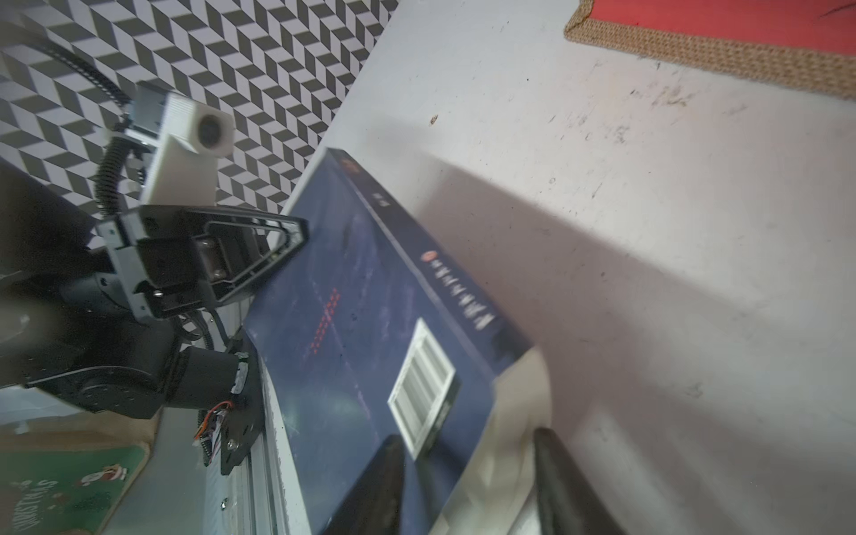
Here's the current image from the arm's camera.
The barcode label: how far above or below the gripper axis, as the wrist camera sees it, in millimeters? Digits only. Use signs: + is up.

11

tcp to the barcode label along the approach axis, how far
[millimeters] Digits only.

18

